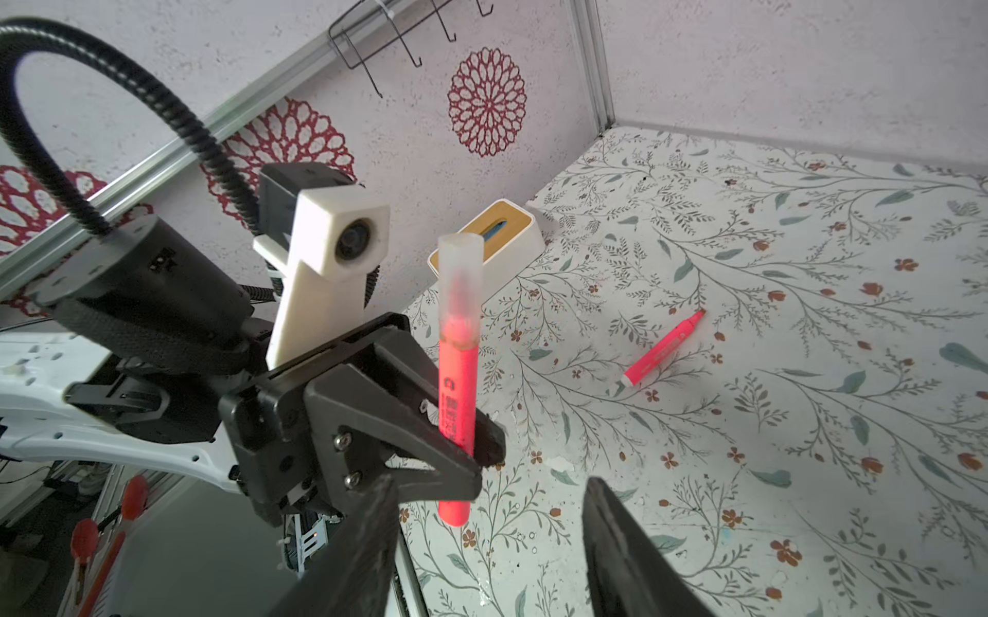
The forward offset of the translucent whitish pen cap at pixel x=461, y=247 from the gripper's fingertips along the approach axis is 4 centimetres.
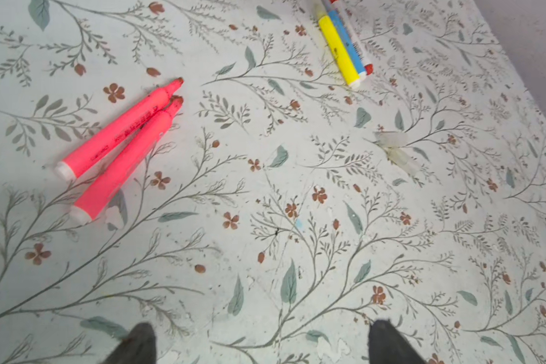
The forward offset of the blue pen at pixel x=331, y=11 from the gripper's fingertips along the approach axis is 40 centimetres.
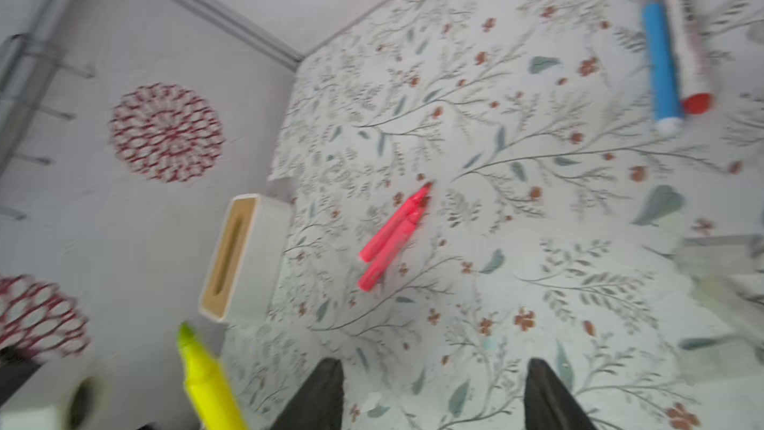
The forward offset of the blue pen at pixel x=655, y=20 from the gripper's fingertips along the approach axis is 22 centimetres.
